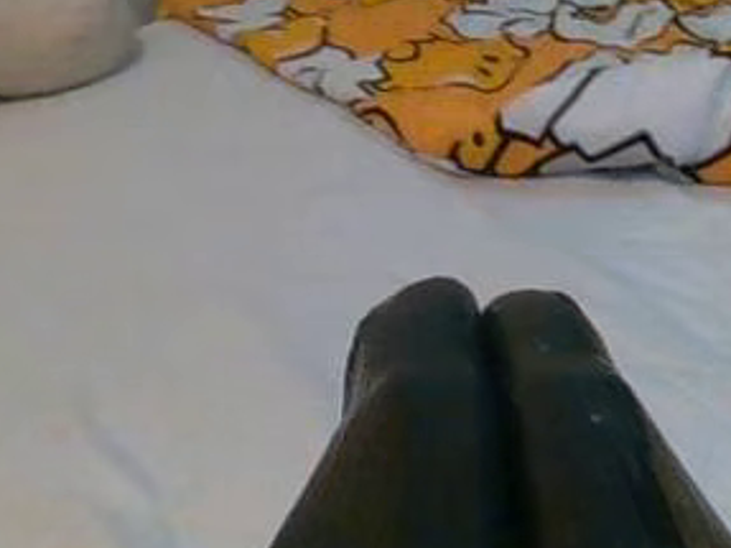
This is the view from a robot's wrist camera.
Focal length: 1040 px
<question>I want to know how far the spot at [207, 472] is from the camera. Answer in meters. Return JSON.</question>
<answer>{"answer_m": 0.461}</answer>
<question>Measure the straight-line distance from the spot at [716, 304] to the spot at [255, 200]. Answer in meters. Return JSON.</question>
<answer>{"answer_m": 0.330}</answer>
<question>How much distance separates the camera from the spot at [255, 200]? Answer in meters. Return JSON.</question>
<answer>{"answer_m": 0.706}</answer>
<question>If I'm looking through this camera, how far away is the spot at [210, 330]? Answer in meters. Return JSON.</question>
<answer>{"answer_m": 0.568}</answer>
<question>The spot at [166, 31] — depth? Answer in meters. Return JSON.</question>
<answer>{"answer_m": 1.135}</answer>
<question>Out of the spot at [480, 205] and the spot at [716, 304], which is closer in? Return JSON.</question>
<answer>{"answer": "spot at [716, 304]"}</answer>
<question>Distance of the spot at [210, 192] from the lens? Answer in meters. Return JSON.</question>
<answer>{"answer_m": 0.734}</answer>
